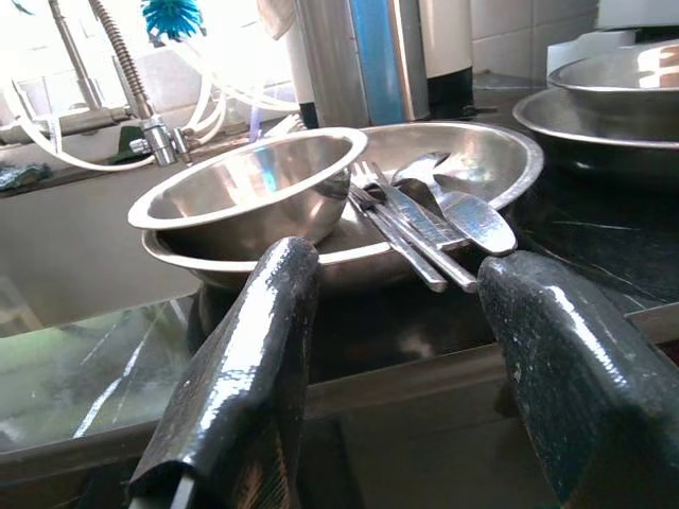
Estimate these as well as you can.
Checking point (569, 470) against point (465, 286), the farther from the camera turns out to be point (465, 286).
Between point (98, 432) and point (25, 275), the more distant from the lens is point (25, 275).
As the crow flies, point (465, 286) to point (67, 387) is 154 mm.
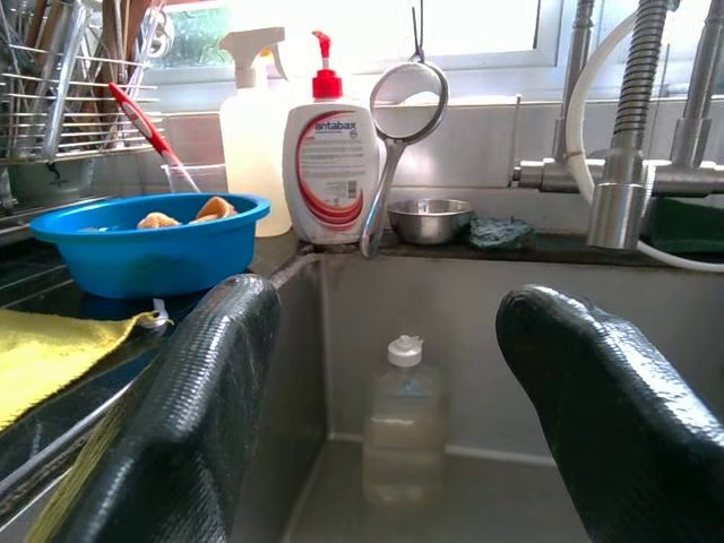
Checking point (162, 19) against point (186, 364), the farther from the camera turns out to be point (162, 19).
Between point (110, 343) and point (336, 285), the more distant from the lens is point (336, 285).
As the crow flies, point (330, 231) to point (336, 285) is 57 mm.
